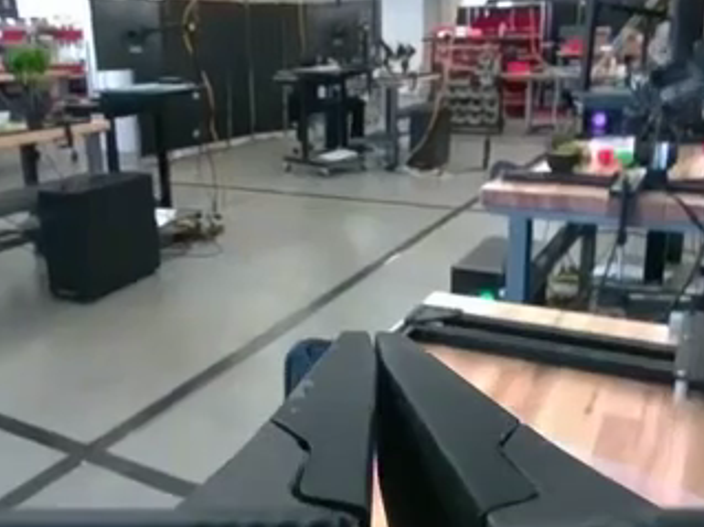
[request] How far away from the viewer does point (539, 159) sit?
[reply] 214.9 cm
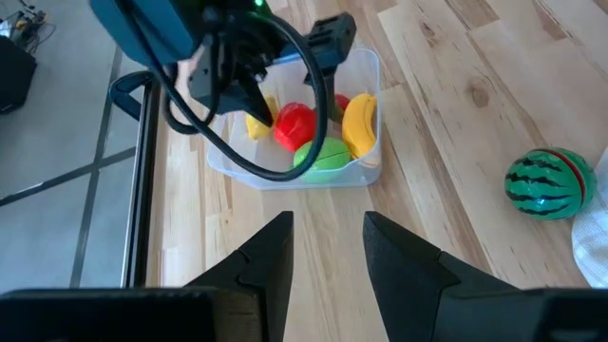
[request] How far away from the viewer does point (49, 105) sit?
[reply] 228.8 cm
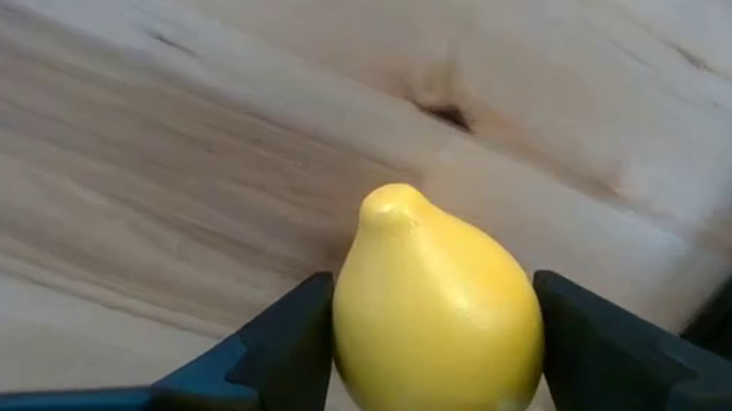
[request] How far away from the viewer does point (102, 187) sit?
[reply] 10.9 cm
